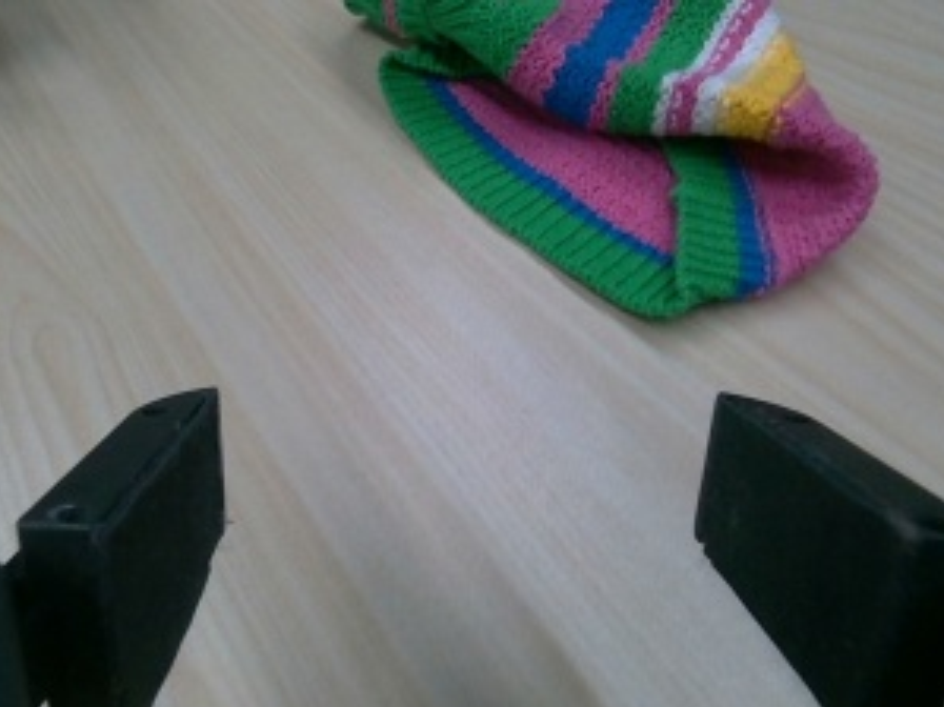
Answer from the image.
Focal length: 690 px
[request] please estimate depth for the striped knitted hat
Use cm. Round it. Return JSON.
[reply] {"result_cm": 21}
